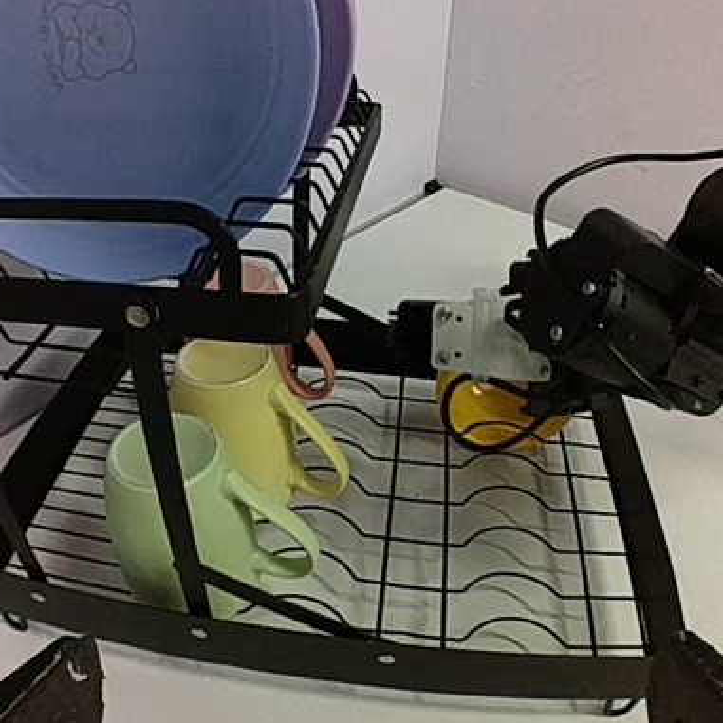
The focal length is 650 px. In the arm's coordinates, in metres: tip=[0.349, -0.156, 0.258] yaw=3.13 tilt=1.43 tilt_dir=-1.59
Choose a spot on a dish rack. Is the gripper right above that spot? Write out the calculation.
Dish rack: pixel (494, 575)
Spot straight below the gripper: below the picture
Offset right in the picture ≈ 0.084 m
Offset up in the picture ≈ 0.202 m
Picture right, in the arm's axes = (cos(yaw), sin(yaw)) = (cos(3.13), sin(3.13)) = (-1.000, 0.012)
Picture up, in the arm's axes = (-sin(yaw), cos(yaw)) = (-0.012, -1.000)
Move = offset right × picture right + offset up × picture up = 0.084 × (-1.000, 0.012) + 0.202 × (-0.012, -1.000) = (-0.086, -0.201) m
Target = tip + move = (0.349, -0.156) + (-0.086, -0.201) = (0.263, -0.357) m
Distance to move = √((-0.086)² + (-0.201)²) = 0.219 m
Lined up (within 0.02 m)? 0.219 ≥ 0.02, so no
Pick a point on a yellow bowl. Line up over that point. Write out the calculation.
Yellow bowl: pixel (490, 414)
Spot straight below the gripper: below the picture
Offset right in the picture ≈ 0.089 m
Offset up in the picture ≈ 0.313 m
Picture right, in the arm's axes = (cos(yaw), sin(yaw)) = (cos(3.13), sin(3.13)) = (-1.000, 0.012)
Picture up, in the arm's axes = (-sin(yaw), cos(yaw)) = (-0.012, -1.000)
Move = offset right × picture right + offset up × picture up = 0.089 × (-1.000, 0.012) + 0.313 × (-0.012, -1.000) = (-0.093, -0.312) m
Target = tip + move = (0.349, -0.156) + (-0.093, -0.312) = (0.256, -0.468) m
Distance to move = √((-0.093)² + (-0.312)²) = 0.326 m
Lined up to begin with (within 0.02 m)? 0.326 ≥ 0.02, so no
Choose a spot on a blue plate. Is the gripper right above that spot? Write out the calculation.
Blue plate: pixel (67, 50)
Spot straight below the gripper: below the picture
Offset right in the picture ≈ -0.127 m
Offset up in the picture ≈ 0.205 m
Picture right, in the arm's axes = (cos(yaw), sin(yaw)) = (cos(3.13), sin(3.13)) = (-1.000, 0.012)
Picture up, in the arm's axes = (-sin(yaw), cos(yaw)) = (-0.012, -1.000)
Move = offset right × picture right + offset up × picture up = -0.127 × (-1.000, 0.012) + 0.205 × (-0.012, -1.000) = (0.125, -0.207) m
Target = tip + move = (0.349, -0.156) + (0.125, -0.207) = (0.474, -0.363) m
Distance to move = √(0.125² + (-0.207)²) = 0.242 m
Lined up (within 0.02 m)? 0.242 ≥ 0.02, so no
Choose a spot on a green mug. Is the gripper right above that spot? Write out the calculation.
Green mug: pixel (228, 503)
Spot straight below the gripper: below the picture
Offset right in the picture ≈ -0.068 m
Offset up in the picture ≈ 0.169 m
Picture right, in the arm's axes = (cos(yaw), sin(yaw)) = (cos(3.13), sin(3.13)) = (-1.000, 0.012)
Picture up, in the arm's axes = (-sin(yaw), cos(yaw)) = (-0.012, -1.000)
Move = offset right × picture right + offset up × picture up = -0.068 × (-1.000, 0.012) + 0.169 × (-0.012, -1.000) = (0.066, -0.170) m
Target = tip + move = (0.349, -0.156) + (0.066, -0.170) = (0.415, -0.326) m
Distance to move = √(0.066² + (-0.170)²) = 0.182 m
Lined up (within 0.02 m)? 0.182 ≥ 0.02, so no
